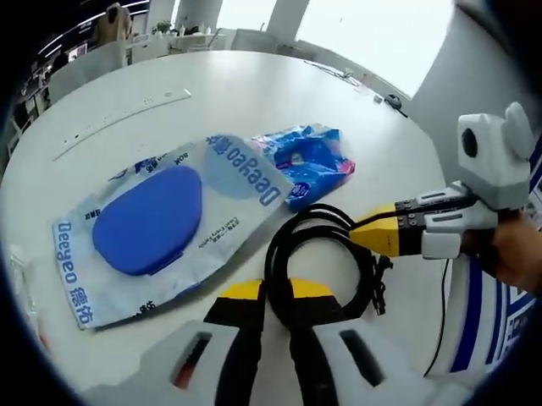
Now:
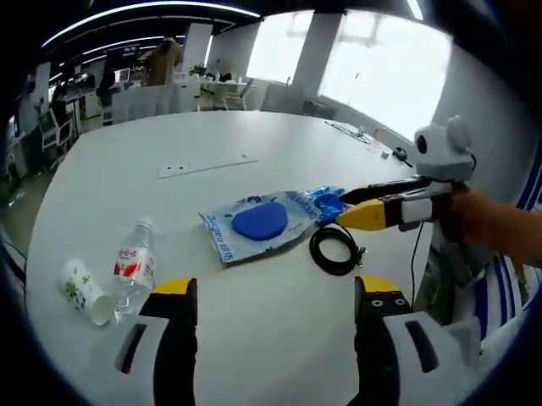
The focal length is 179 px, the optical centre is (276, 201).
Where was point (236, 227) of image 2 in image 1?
[98, 244]
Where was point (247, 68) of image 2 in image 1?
[217, 18]
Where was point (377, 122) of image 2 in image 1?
[364, 68]
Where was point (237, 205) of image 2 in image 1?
[111, 186]
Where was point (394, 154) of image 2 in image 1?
[386, 101]
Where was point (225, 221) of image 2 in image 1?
[87, 227]
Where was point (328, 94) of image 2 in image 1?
[307, 39]
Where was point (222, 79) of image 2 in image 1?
[188, 32]
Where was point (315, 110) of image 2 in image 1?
[292, 51]
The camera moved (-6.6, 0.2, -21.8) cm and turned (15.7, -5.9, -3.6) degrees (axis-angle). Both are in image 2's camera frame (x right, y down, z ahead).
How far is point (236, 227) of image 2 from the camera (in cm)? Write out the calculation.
In image 1: (98, 244)
Lens distortion: too large to triangulate
Depth by eye: about 30.4 cm
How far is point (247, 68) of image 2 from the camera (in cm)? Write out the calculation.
In image 1: (217, 18)
Lens distortion: too large to triangulate
Depth by eye: about 354.0 cm
